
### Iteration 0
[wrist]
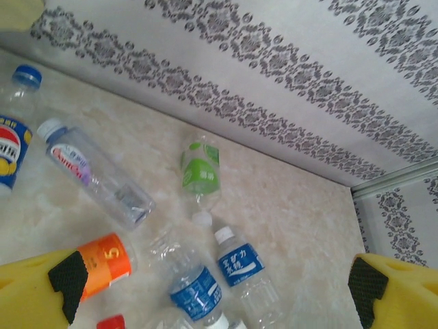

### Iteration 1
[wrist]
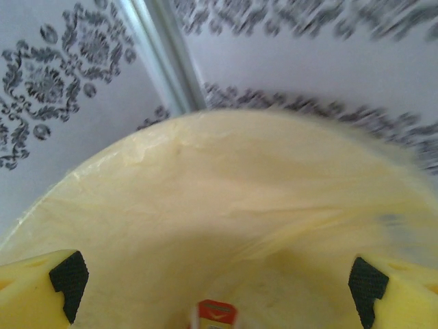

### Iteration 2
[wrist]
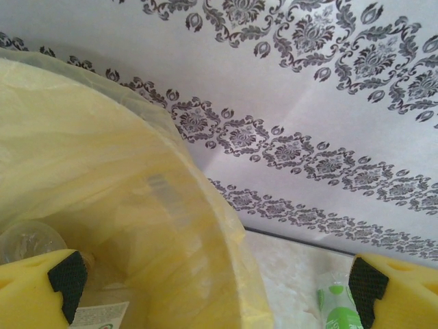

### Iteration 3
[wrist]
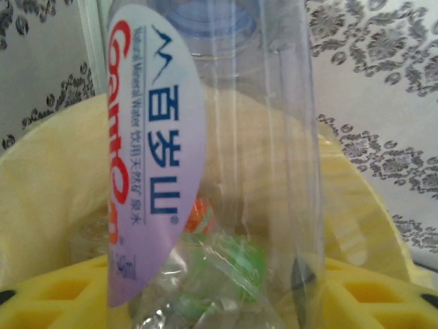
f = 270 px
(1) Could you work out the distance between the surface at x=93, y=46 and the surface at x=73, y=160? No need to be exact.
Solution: approximately 17 cm
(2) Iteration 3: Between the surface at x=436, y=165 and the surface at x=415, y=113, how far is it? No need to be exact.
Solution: approximately 10 cm
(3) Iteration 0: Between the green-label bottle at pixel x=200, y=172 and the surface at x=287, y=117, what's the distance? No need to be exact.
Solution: approximately 24 cm
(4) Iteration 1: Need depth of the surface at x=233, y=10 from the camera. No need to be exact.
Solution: approximately 24 cm
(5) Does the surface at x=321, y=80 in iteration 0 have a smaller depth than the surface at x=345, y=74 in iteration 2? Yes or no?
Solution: no
